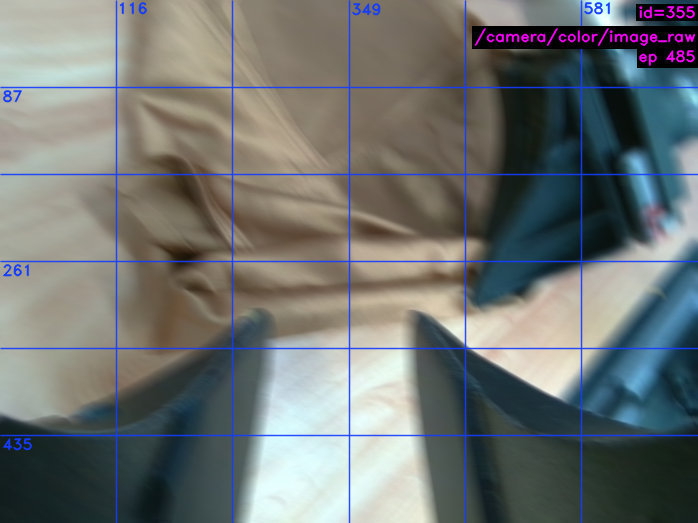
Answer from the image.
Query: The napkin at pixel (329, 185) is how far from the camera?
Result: Maybe 10 inches.
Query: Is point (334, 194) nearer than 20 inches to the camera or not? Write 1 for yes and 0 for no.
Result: 1
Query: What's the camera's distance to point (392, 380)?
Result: The depth is 10 inches.
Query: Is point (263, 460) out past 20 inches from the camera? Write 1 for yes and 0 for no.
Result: 0
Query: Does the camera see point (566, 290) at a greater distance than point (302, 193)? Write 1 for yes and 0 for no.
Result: 1
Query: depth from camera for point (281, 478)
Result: Estimated at 8 inches.
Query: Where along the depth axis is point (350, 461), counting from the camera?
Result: Roughly 9 inches.
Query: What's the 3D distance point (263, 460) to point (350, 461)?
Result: About 2 inches.
